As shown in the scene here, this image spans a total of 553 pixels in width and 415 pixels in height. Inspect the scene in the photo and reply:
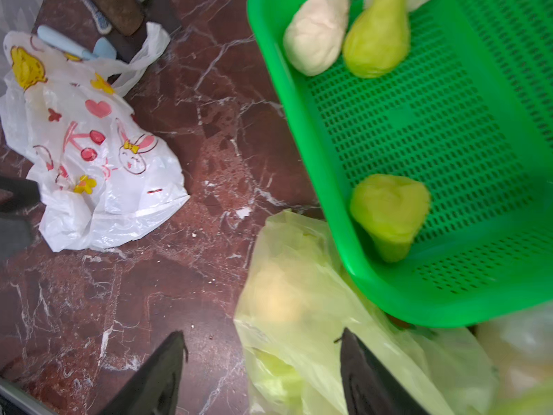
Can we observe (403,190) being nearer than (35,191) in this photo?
No

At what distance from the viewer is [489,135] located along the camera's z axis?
0.28 meters

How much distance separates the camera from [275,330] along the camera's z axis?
202 mm

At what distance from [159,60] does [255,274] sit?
0.37m

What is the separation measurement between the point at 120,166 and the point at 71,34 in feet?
1.10

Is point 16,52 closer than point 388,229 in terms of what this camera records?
No

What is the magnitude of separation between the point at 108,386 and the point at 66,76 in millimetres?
390

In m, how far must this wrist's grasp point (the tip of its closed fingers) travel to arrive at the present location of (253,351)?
0.15

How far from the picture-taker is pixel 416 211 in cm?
22.2

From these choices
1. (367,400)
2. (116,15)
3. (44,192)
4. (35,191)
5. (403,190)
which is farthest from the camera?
(116,15)

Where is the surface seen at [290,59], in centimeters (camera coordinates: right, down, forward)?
(1.7, -17.6, 30.1)

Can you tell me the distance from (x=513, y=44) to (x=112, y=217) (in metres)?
0.52

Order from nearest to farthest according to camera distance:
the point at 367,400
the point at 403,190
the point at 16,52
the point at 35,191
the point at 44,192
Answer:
1. the point at 367,400
2. the point at 35,191
3. the point at 403,190
4. the point at 16,52
5. the point at 44,192

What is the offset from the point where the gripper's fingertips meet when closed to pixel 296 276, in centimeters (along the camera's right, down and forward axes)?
(2.4, 0.8, 12.0)

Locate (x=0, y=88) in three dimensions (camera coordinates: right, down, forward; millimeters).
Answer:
(-601, -243, 464)

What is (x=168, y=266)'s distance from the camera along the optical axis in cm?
32.4

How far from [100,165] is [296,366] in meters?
0.35

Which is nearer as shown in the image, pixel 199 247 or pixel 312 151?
pixel 312 151

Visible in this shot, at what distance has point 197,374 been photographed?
29.5cm

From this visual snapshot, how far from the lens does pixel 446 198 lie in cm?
27.9

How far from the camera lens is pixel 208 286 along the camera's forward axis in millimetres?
311

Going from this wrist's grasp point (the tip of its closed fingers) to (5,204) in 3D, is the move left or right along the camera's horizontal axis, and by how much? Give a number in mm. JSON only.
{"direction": "left", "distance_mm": 190}

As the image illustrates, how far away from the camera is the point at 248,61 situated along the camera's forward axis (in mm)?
354

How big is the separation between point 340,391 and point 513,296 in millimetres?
139

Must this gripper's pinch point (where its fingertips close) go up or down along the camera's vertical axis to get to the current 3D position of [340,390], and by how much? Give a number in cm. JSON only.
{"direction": "down", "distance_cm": 6.9}

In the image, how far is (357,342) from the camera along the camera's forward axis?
0.08 meters

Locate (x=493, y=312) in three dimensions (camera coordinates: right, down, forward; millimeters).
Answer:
(153, 70, 177)
